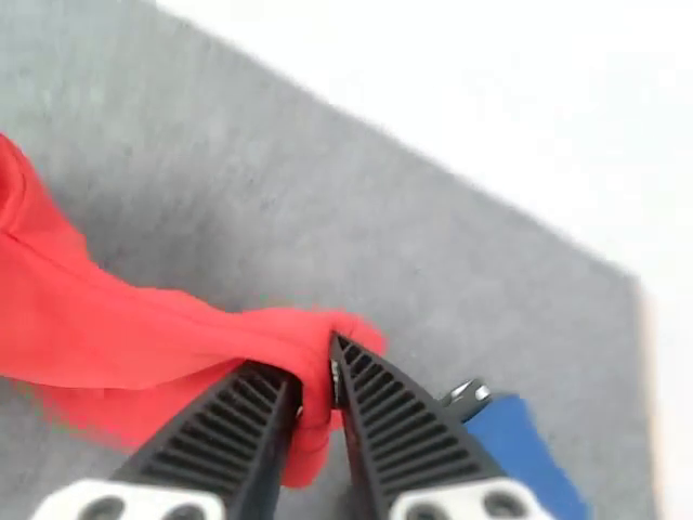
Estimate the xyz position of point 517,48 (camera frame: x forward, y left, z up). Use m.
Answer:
(0.432, -0.141, 0.187)

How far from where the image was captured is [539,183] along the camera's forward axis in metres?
0.55

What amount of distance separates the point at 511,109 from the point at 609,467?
1.197ft

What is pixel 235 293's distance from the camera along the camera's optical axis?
38.7 centimetres

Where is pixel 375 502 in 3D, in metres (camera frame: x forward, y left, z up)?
(0.078, -0.003, -0.038)

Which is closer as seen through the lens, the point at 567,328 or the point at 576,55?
the point at 576,55

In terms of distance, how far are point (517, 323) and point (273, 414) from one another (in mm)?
446

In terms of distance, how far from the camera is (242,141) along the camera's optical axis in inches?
17.73

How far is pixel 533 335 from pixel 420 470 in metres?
0.46

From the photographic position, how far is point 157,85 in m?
0.43

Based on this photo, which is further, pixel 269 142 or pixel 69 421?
pixel 269 142

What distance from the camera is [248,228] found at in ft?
1.36

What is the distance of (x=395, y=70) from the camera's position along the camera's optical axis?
48.1 centimetres

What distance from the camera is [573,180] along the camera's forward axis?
0.53m

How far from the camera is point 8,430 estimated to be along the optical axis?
0.29 metres

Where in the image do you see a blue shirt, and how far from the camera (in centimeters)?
[520, 444], 39.9 centimeters

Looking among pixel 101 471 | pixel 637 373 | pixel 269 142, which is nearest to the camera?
pixel 101 471

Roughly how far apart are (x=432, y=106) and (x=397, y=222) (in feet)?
0.41
